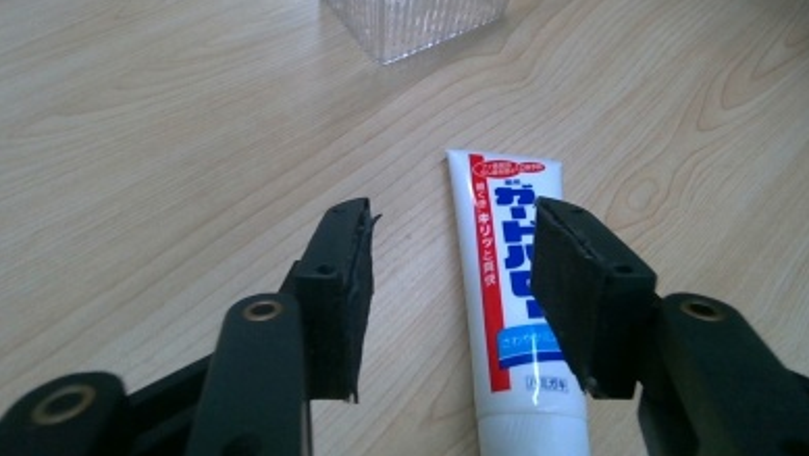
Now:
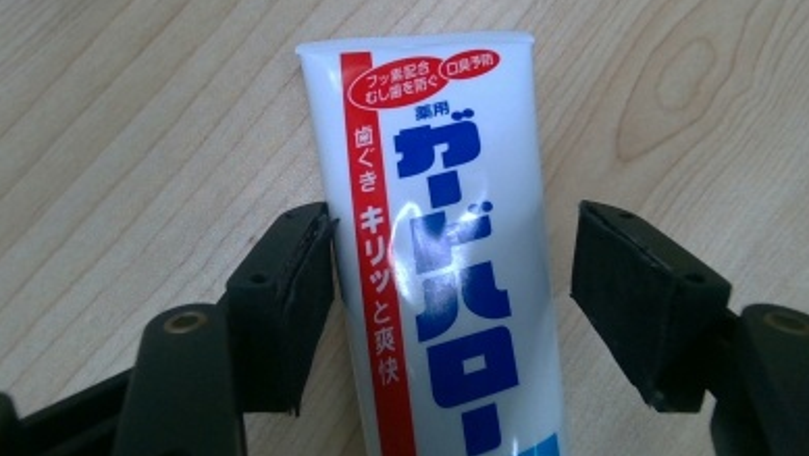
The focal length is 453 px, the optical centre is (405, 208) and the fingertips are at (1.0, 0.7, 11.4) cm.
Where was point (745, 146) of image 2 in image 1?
[678, 234]
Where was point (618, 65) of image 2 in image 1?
[606, 184]
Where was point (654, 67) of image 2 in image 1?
[625, 188]
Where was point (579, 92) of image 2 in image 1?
[585, 194]
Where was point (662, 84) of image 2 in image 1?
[630, 197]
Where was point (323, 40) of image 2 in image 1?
[455, 151]
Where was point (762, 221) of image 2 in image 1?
[690, 275]
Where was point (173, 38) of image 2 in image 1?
[382, 138]
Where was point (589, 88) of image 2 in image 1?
[590, 193]
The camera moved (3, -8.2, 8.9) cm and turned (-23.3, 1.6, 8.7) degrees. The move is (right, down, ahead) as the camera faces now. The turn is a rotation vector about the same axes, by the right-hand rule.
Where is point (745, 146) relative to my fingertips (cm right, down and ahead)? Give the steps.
In image 1: (678, 234)
Lens distortion: small
Corrected for the turn = (678, 234) rotated by (23.3, -1.6, -8.7) degrees = (669, 0)
Disparity in y = 0 − 146 = -146 px
Pixels from centre = 0 − 208 = -208 px
Depth = (focal length × move down − pixels from centre × move ahead) / disparity = (453 × (-8.2) − (-208) × 8.9) / (-146) = (-3714.6 − (-1851.2)) / (-146) = -1863.4 / (-146) = 12.8 cm
Right of the camera = (x − centre x) × depth / focal length = (745 − 405) × 12.8 / 453 = 9.6 cm
Down from the camera = (y − centre y) × depth / focal length = (146 − 208) × 12.8 / 453 = -1.8 cm
Offset = (right, down, depth) − fingertips = (9.6, -1.8, 12.8) − (1.0, 0.7, 11.4) = (8.6, -2.5, 1.4) cm
Between the fingers? no
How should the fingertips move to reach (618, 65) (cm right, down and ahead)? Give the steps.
In image 1: (606, 184)
Lens distortion: small
Corrected for the turn = (606, 184) rotated by (23.3, -1.6, -8.7) degrees = (594, -49)
Disparity in y = -49 − 65 = -114 px
Pixels from centre = -49 − 208 = -257 px
Depth = (focal length × move down − pixels from centre × move ahead) / disparity = (453 × (-8.2) − (-257) × 8.9) / (-114) = (-3714.6 − (-2287.3)) / (-114) = -1427.3 / (-114) = 12.5 cm
Right of the camera = (x − centre x) × depth / focal length = (618 − 405) × 12.5 / 453 = 5.9 cm
Down from the camera = (y − centre y) × depth / focal length = (65 − 208) × 12.5 / 453 = -3.9 cm
Offset = (right, down, depth) − fingertips = (5.9, -3.9, 12.5) − (1.0, 0.7, 11.4) = (4.9, -4.6, 1.1) cm
Between the fingers? no
